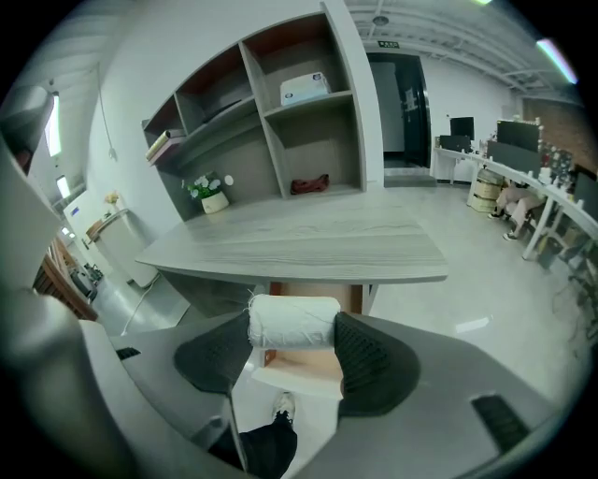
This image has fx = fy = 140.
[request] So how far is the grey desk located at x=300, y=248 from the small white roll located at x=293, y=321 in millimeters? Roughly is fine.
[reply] 142
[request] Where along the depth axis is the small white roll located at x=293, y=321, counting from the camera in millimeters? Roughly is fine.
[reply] 88
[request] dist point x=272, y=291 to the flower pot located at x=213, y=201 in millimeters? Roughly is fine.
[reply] 518
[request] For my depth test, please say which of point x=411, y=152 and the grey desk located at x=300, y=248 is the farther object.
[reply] point x=411, y=152
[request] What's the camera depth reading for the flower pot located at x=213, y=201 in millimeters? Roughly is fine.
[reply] 561
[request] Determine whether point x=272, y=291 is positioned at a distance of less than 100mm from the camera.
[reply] nope
